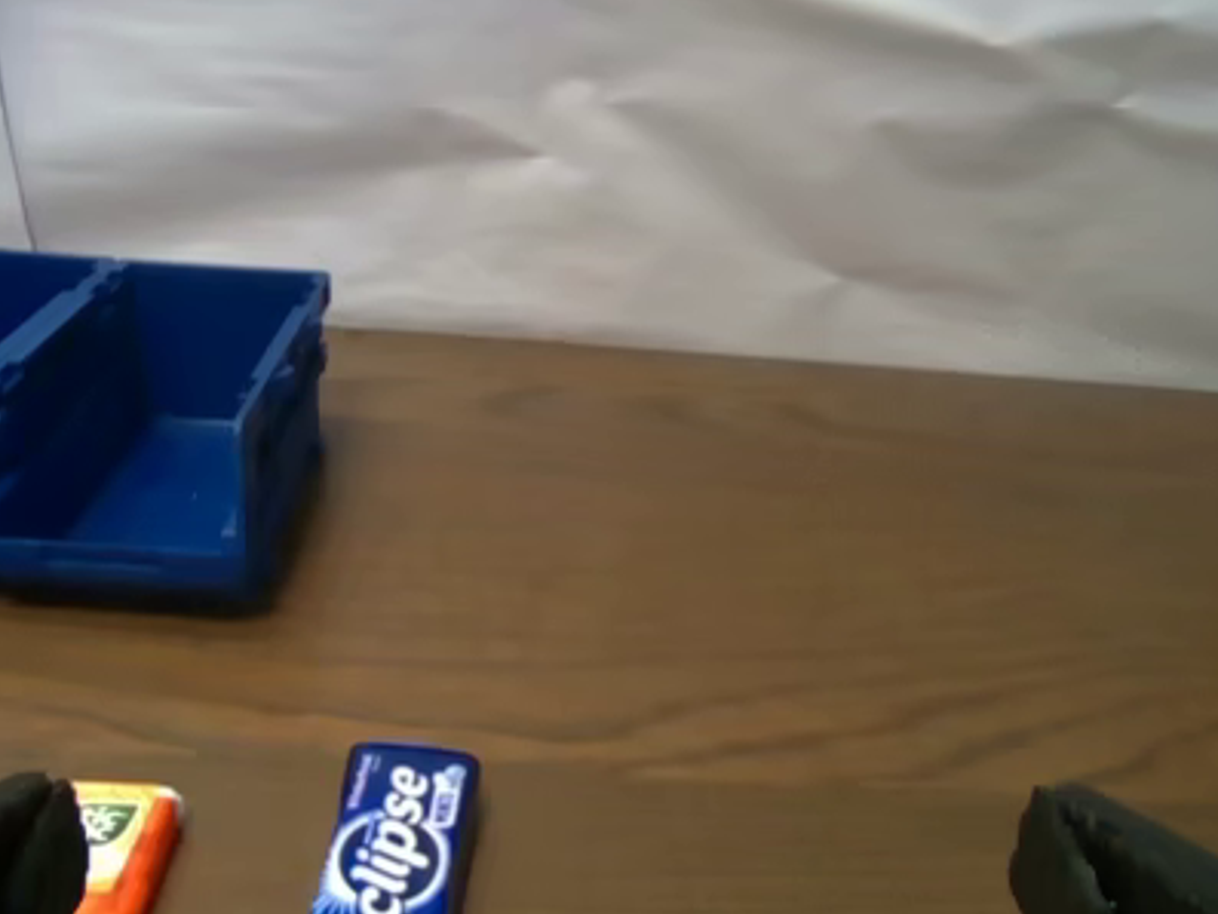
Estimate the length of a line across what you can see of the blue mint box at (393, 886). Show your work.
Real size ≈ 3.5 cm
Edge pixels: (323, 877), (463, 896)
Size in pixels = √((463 - 323)² + (896 - 877)²) = 141 px
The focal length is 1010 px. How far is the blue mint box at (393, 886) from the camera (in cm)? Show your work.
Distance from the camera = focal length × real size / size in pixels = 1010 × 3.5 / 141 = 25.1 cm
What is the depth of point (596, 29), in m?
0.529
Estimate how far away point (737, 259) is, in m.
0.592
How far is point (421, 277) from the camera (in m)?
0.601
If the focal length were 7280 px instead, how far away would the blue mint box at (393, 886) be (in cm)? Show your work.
Distance from the camera = focal length × real size / size in pixels = 7280 × 3.5 / 141 = 180.7 cm
